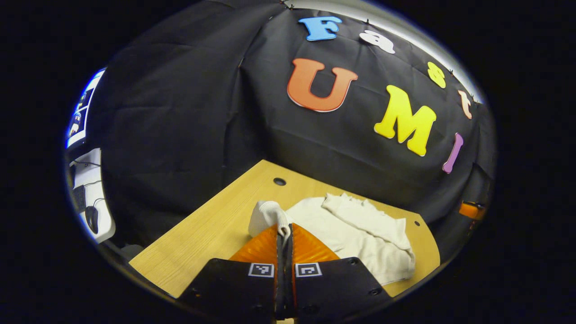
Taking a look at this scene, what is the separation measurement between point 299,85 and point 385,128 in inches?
17.38

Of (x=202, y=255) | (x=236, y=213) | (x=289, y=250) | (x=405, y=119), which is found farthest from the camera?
(x=405, y=119)

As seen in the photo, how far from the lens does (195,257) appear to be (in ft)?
0.546

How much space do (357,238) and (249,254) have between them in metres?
0.355

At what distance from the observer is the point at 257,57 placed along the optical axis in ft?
1.600

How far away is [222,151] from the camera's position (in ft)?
2.241

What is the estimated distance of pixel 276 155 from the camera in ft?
2.247

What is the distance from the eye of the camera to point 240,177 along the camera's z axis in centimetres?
47.5

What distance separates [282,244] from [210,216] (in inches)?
10.27

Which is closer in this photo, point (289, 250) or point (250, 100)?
point (289, 250)

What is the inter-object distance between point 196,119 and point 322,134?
1.809 feet

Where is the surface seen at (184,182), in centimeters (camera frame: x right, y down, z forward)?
(-50.0, 10.0, 56.0)

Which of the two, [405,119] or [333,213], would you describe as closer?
[333,213]

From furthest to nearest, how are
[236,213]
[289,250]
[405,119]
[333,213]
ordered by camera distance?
1. [405,119]
2. [333,213]
3. [236,213]
4. [289,250]

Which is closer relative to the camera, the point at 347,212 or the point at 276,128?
the point at 347,212

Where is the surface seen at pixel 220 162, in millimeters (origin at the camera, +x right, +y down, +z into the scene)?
(-354, -12, 696)

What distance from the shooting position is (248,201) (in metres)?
0.375

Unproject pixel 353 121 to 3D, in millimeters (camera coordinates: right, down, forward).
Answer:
(280, -208, 543)

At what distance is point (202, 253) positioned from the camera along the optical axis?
0.183 meters

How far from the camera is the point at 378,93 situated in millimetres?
467

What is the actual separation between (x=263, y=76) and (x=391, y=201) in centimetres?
96.5

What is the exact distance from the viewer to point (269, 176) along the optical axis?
0.547 m

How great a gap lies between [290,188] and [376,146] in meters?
0.428
